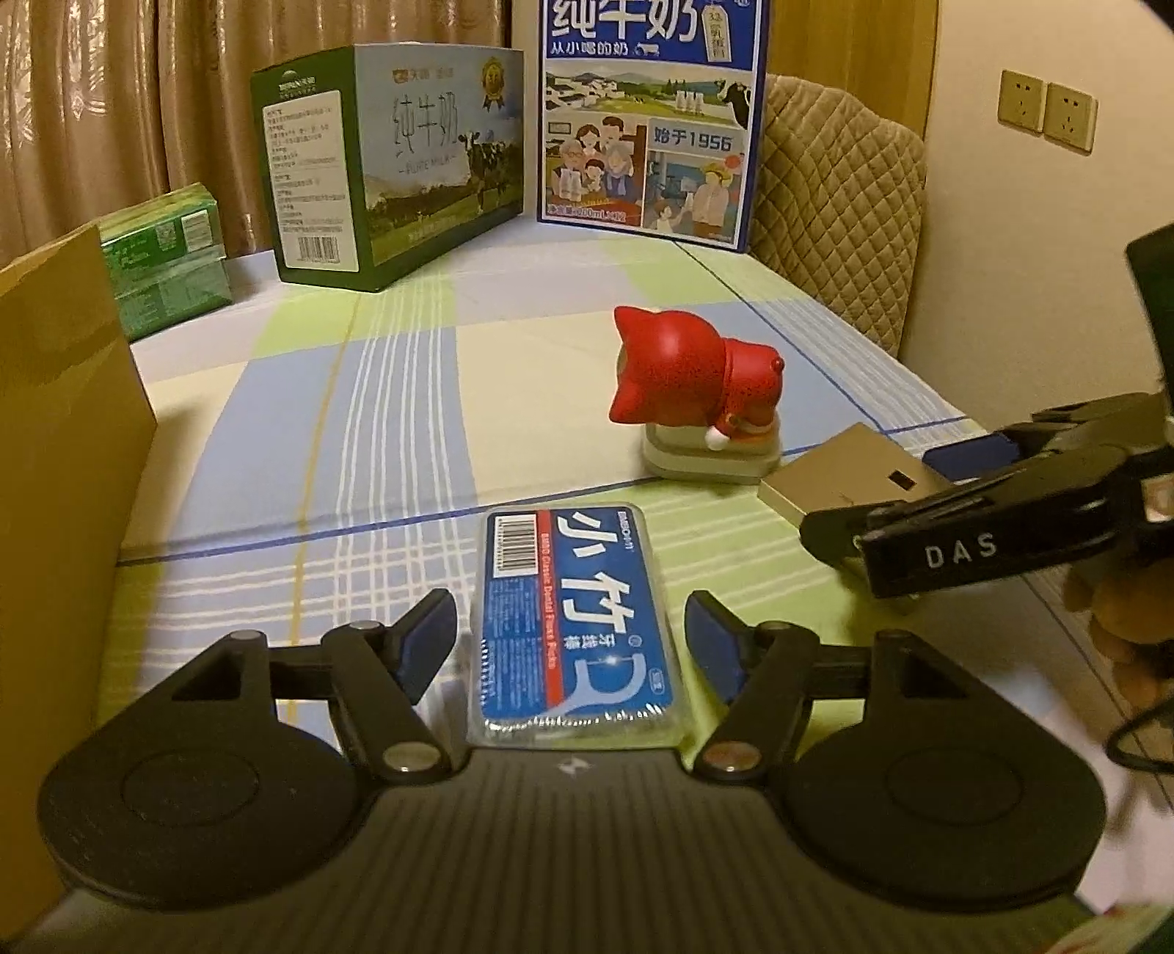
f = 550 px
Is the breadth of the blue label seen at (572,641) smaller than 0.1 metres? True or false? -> True.
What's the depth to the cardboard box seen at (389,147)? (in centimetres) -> About 35.3 centimetres.
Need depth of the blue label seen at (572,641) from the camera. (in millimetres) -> About 129 millimetres.
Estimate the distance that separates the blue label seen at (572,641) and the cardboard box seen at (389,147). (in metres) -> About 0.391 metres.
